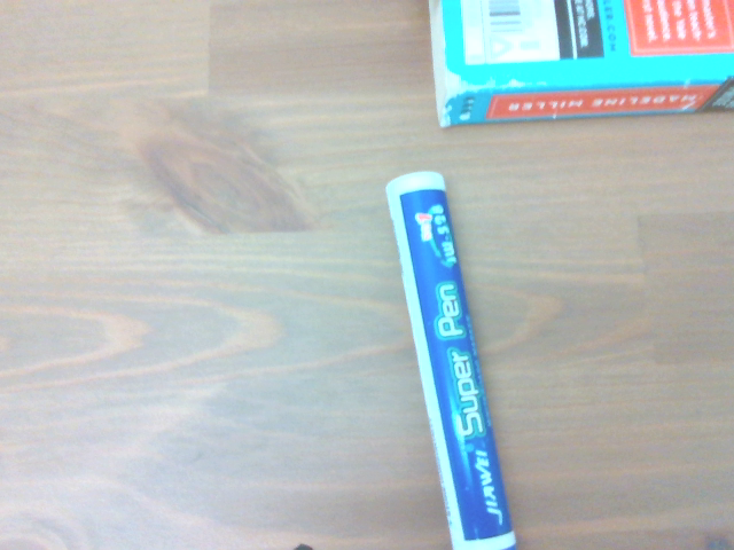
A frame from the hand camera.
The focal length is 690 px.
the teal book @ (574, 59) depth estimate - 0.19 metres
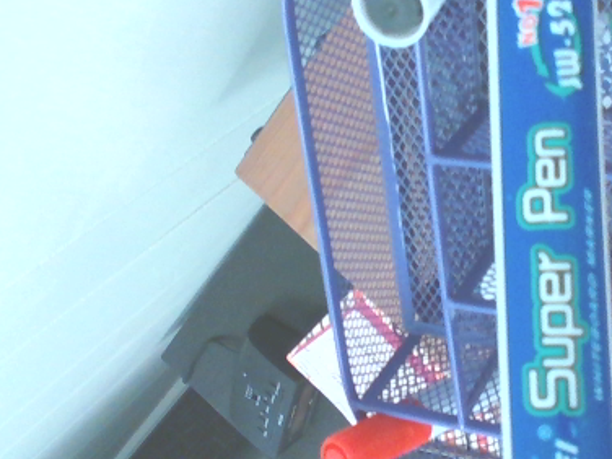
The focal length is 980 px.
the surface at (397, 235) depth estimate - 0.31 metres
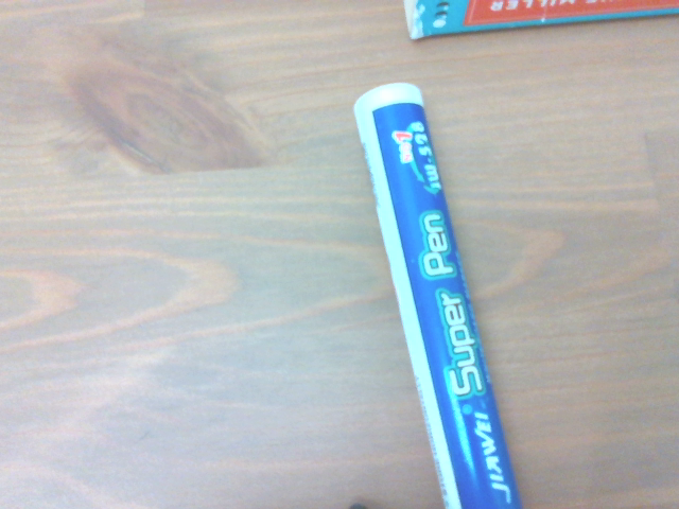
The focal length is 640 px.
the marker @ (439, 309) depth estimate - 0.14 metres
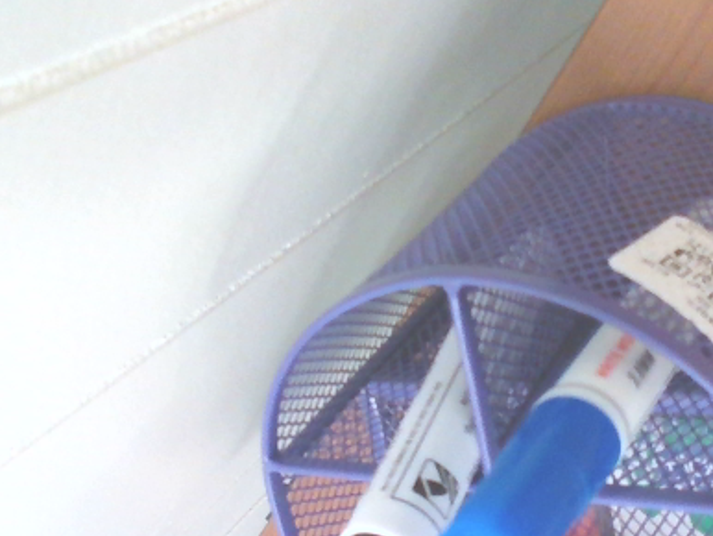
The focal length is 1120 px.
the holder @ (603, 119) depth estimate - 0.25 metres
